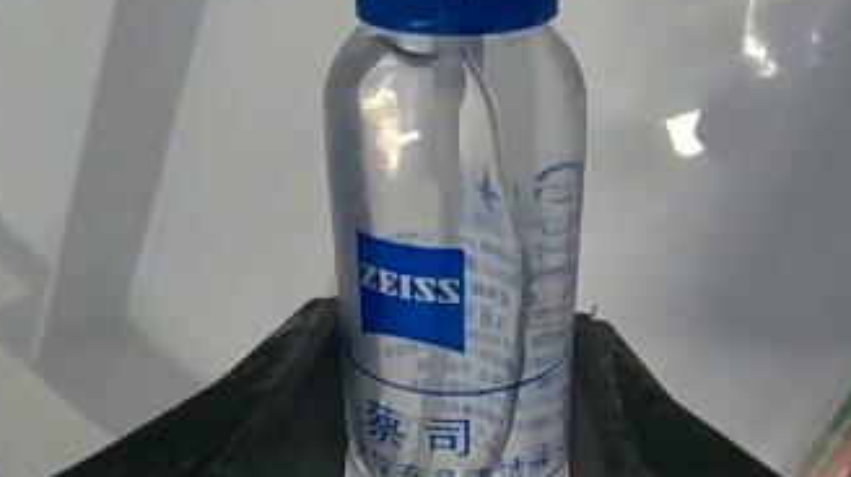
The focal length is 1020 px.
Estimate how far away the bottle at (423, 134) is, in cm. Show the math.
Real span ≈ 3.0 cm
Endpoints: (328, 134), (585, 134)
Span in pixels = 585 - 328 = 257 px
Depth = focal length * real span / span in pixels = 1020 * 3.0 / 257 = 11.9 cm
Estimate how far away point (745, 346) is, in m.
0.217
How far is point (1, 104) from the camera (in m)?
0.311
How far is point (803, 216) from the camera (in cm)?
20.5
